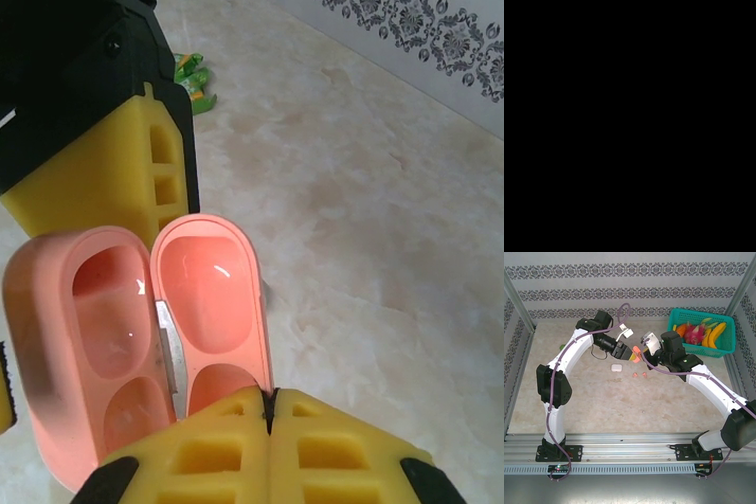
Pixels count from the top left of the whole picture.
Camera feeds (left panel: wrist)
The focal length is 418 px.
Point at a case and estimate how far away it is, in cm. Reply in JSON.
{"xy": [78, 335], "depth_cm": 7.2}
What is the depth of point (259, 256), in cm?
38.6
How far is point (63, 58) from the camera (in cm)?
10.6
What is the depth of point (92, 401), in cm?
7.5
